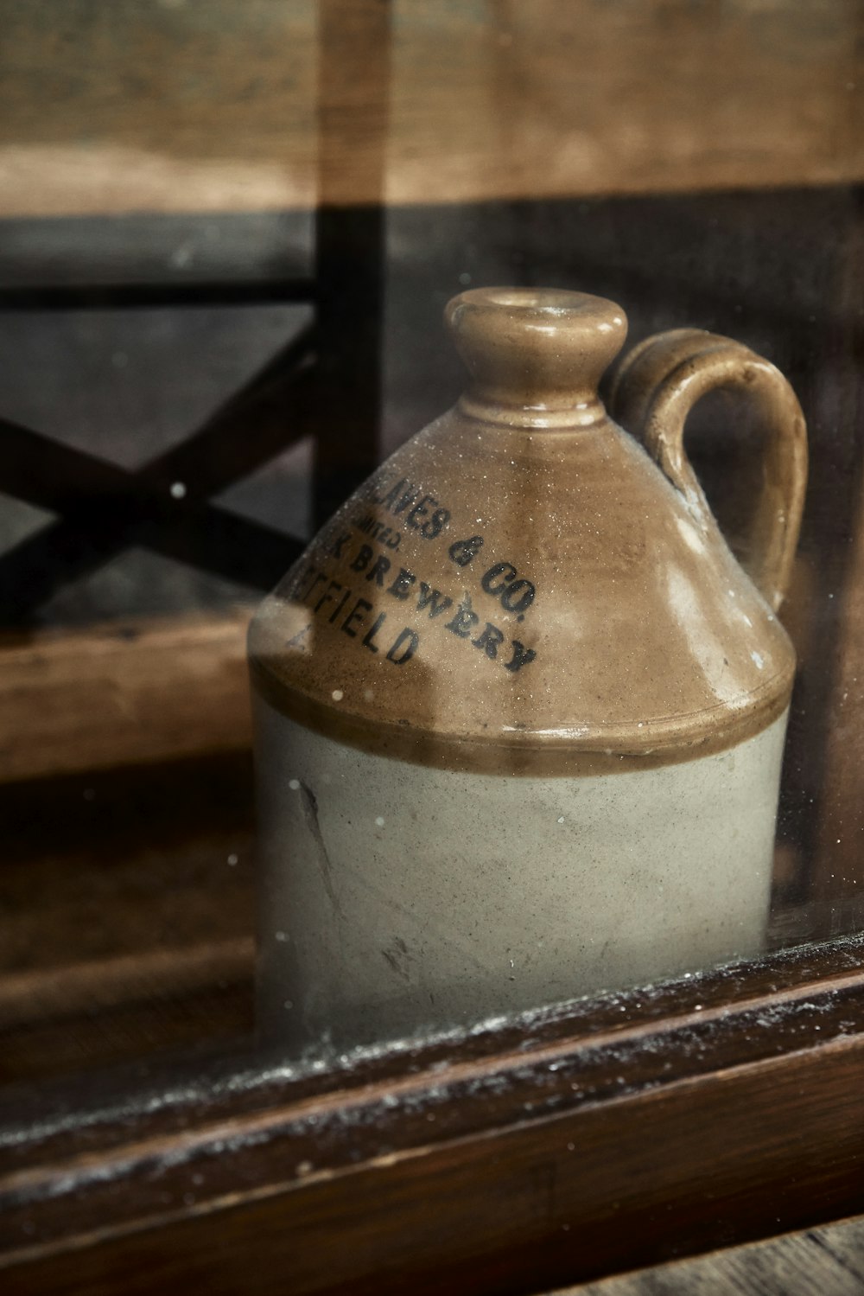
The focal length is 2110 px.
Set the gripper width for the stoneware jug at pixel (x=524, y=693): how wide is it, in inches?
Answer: 7.9
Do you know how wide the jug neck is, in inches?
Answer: 2.3
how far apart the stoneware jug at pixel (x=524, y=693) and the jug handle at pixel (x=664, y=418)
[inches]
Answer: 5.5
